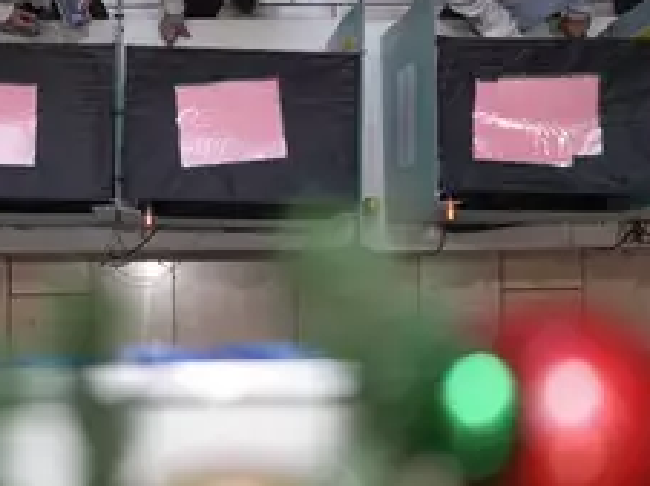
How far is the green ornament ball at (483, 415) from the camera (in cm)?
54.9
